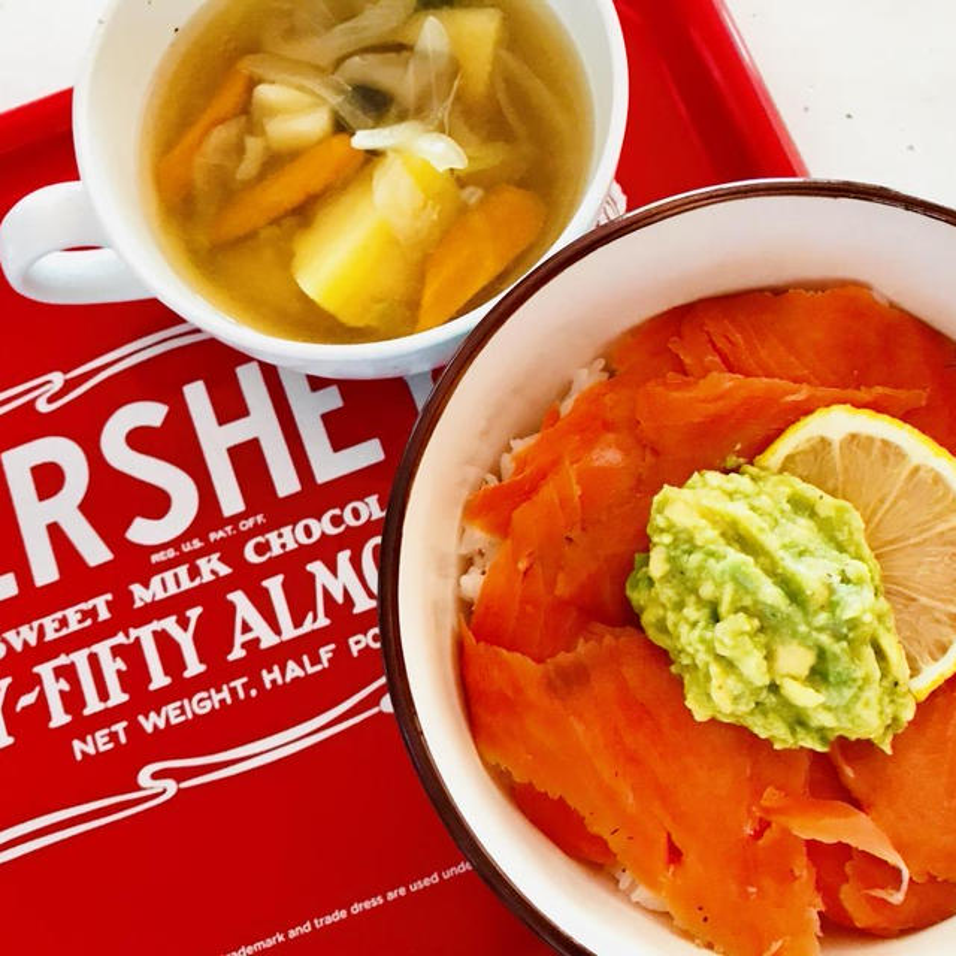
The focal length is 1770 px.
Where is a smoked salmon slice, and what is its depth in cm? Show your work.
Pixel: (740, 416)
Endpoints: (641, 430), (925, 392)
Span in pixels = sqrt((925 - 641)^2 + (430 - 392)^2) = 287 px
True span: about 5.6 cm
Distance = focal length * true span / span in pixels = 1770 * 5.6 / 287 = 34.5 cm
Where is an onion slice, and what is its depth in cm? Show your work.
Pixel: (414, 144)
Endpoints: (356, 133), (466, 156)
Span in pixels = sqrt((466 - 356)^2 + (156 - 133)^2) = 112 px
True span: about 2.4 cm
Distance = focal length * true span / span in pixels = 1770 * 2.4 / 112 = 37.9 cm
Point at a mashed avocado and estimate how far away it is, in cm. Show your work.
Pixel: (771, 611)
Endpoints: (666, 489), (888, 746)
Span in pixels = sqrt((888 - 666)^2 + (746 - 489)^2) = 340 px
True span: about 6.2 cm
Distance = focal length * true span / span in pixels = 1770 * 6.2 / 340 = 32.3 cm
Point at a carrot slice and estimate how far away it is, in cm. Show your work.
Pixel: (287, 188)
Endpoints: (209, 236), (357, 150)
Span in pixels = sqrt((357 - 209)^2 + (236 - 150)^2) = 171 px
True span: about 3.7 cm
Distance = focal length * true span / span in pixels = 1770 * 3.7 / 171 = 38.3 cm
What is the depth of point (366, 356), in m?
0.35
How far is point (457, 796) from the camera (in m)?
0.32
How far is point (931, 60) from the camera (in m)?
0.42
